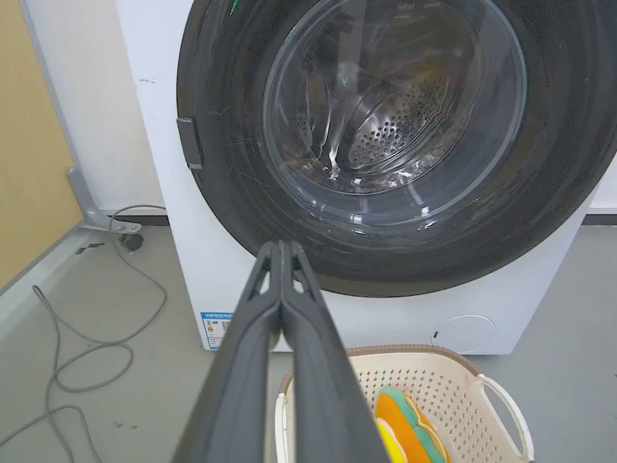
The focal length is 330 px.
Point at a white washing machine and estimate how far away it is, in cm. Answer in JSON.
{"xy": [385, 130], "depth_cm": 45.7}
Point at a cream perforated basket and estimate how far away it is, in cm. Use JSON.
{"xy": [428, 372], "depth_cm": 51.9}
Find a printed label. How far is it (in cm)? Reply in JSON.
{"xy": [215, 320], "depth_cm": 61.5}
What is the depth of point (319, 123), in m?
0.45
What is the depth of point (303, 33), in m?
0.37
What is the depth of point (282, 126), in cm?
43.8
